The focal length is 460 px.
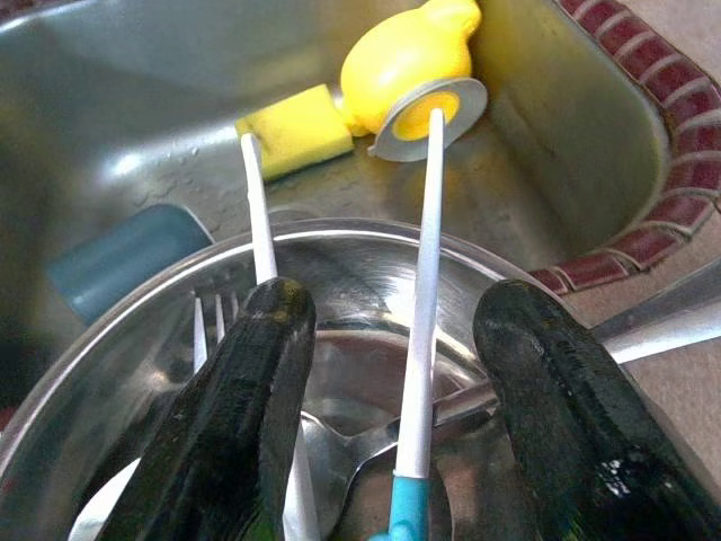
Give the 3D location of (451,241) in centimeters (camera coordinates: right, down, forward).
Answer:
(2.7, -0.8, 13.3)

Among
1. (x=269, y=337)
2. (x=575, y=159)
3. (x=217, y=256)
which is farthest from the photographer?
(x=575, y=159)

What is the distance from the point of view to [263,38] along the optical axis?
37.2 centimetres

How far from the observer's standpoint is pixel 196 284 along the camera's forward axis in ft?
0.486

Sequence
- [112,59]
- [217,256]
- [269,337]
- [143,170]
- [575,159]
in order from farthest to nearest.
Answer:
[143,170] > [112,59] > [575,159] > [217,256] > [269,337]

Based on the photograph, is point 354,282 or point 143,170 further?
point 143,170

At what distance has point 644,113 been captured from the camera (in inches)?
7.71

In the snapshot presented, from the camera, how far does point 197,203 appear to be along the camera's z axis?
0.406 meters

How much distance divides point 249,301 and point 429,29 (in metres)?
0.298

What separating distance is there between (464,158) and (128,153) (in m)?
0.303

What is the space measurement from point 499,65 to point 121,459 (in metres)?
0.330

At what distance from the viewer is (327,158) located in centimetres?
40.2

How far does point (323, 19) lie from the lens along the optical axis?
0.367 metres

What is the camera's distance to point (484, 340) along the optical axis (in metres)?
0.098

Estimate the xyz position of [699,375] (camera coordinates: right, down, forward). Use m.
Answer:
(0.094, 0.030, 0.123)

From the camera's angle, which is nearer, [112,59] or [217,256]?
[217,256]

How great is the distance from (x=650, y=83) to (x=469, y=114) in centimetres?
17.8

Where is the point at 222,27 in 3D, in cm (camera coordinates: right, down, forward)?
(-10.9, -19.2, 35.9)

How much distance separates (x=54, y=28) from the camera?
33.7 centimetres

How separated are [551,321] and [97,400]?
0.133 metres

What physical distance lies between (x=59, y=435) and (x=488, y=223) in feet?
0.994

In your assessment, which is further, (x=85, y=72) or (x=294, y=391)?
(x=85, y=72)

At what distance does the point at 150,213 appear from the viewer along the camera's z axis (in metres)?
0.308
